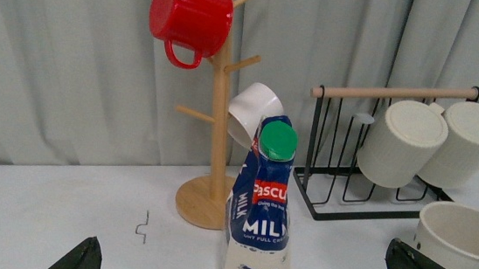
What's your best estimate of how long the small white mug near (404, 138) is (centimeters)? -> 12.9cm.
